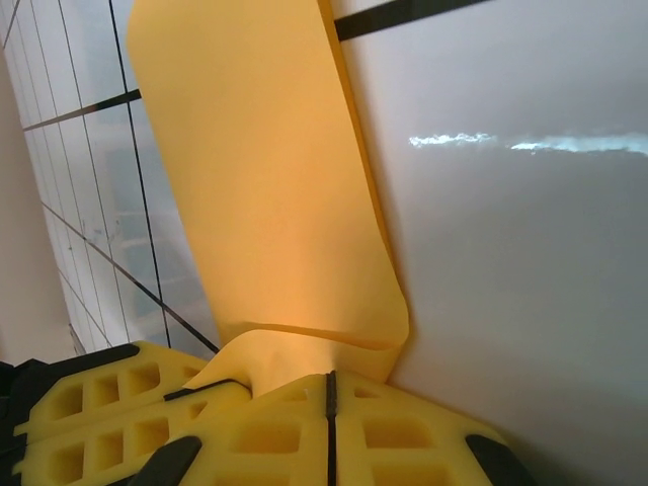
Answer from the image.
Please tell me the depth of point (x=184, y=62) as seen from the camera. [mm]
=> The depth is 110 mm.
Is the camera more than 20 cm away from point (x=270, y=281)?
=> No.
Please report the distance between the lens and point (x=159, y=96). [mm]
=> Approximately 127 mm.
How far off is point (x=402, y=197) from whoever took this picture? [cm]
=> Close to 7.1 cm.
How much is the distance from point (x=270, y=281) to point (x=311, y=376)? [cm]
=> It's about 3.2 cm.
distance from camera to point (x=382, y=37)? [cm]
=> 6.7 cm.
